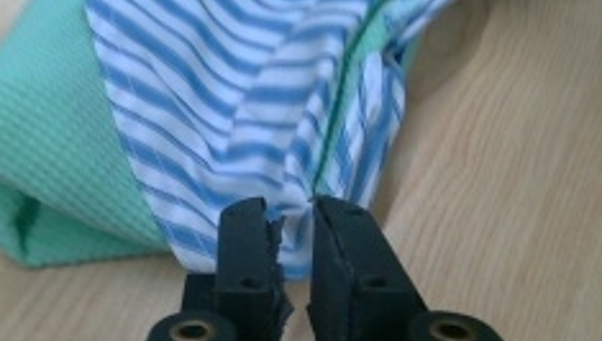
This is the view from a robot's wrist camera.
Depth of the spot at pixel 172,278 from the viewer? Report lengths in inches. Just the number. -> 5.8
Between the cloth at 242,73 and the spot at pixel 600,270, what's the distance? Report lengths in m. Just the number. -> 0.110
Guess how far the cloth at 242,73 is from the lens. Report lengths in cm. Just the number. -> 16.9
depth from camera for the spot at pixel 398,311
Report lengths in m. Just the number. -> 0.076
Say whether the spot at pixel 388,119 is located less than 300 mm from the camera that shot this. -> Yes
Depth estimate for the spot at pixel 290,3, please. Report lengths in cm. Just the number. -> 18.4
